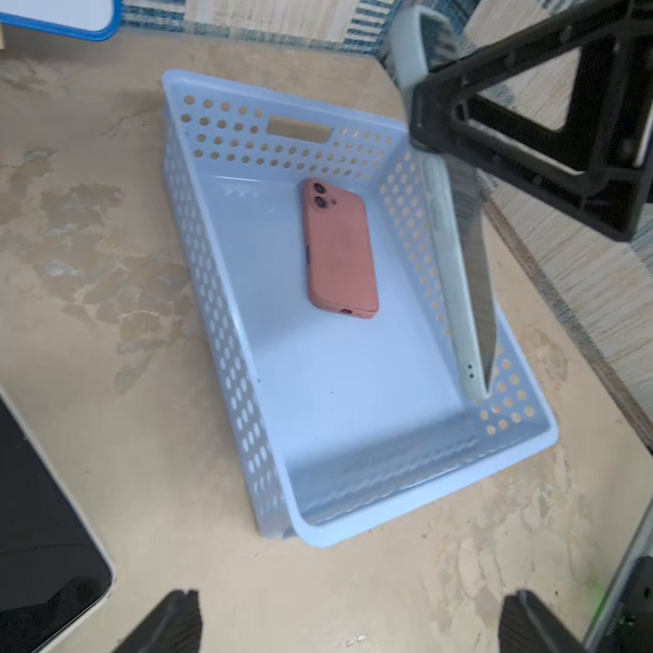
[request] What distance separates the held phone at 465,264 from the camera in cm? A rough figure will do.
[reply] It's about 16 centimetres away.
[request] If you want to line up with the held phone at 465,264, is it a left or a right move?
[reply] I'm going with right.
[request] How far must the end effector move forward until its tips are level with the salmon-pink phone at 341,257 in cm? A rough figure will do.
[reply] About 35 centimetres along the axis.
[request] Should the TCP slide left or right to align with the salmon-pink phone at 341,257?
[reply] The answer is left.
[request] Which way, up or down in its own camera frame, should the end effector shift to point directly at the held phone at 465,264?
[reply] It's up.
